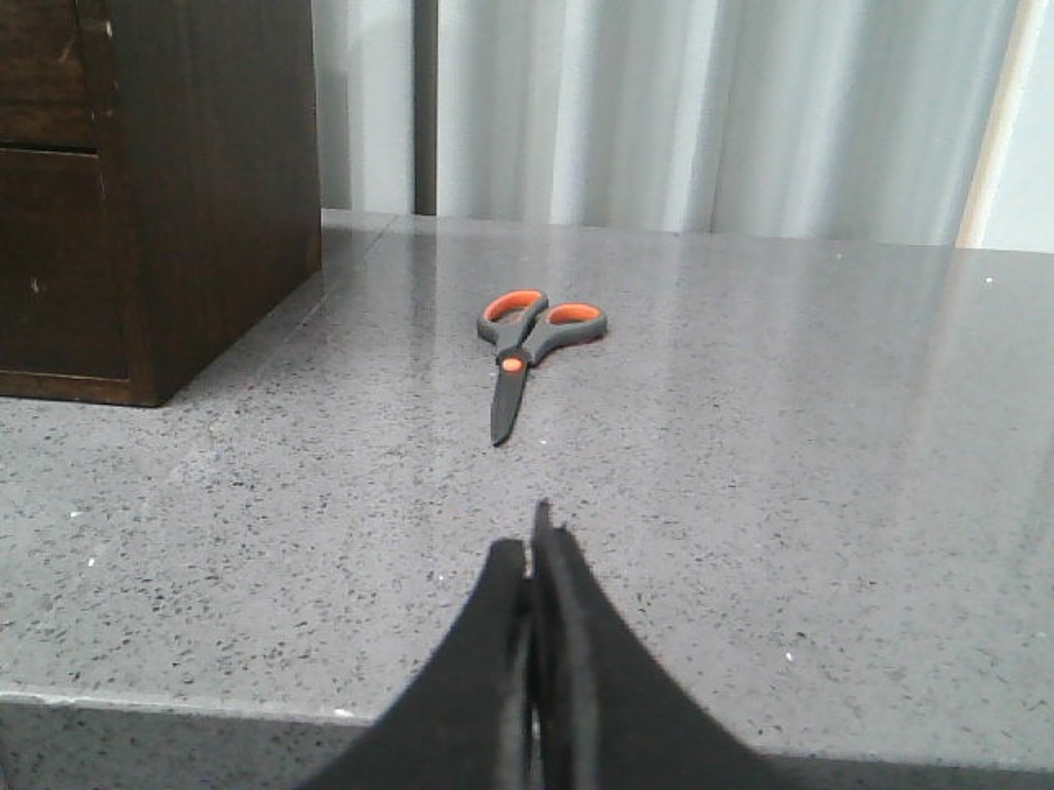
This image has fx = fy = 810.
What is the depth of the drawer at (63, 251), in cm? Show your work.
Physical size ≈ 9.8 cm
Edges: (63, 153), (63, 372)
Apparent size = 372 − 153 = 219 px
Distance = focal length × physical size / apparent size = 810 × 9.8 / 219 = 36.2 cm
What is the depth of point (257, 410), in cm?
37.8
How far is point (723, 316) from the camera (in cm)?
55.4
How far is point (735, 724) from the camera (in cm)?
22.3
